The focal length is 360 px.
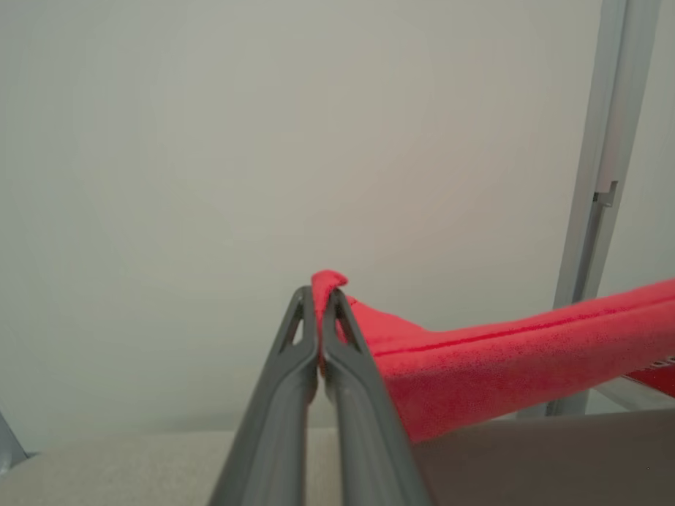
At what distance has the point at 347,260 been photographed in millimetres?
484

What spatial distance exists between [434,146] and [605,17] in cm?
22.1

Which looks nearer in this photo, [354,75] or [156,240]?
[354,75]

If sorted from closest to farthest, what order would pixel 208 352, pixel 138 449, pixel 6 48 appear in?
1. pixel 138 449
2. pixel 6 48
3. pixel 208 352

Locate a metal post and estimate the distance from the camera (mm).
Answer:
[598, 175], 446 mm

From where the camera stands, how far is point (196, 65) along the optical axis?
401 millimetres

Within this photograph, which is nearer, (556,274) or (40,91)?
(40,91)

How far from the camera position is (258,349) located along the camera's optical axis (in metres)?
0.534

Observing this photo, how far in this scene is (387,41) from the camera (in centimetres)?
39.3

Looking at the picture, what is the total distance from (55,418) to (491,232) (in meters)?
0.786

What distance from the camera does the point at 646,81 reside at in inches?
16.04

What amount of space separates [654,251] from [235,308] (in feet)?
1.920

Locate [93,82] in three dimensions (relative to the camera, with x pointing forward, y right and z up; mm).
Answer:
(405, -282, 198)

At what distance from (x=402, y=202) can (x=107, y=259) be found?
1.350ft

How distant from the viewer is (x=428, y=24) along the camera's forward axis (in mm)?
388

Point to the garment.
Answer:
(553, 342)

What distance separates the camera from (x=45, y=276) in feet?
1.629

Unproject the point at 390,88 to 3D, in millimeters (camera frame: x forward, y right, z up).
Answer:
(410, 60, 185)

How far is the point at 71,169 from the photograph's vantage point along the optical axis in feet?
1.447
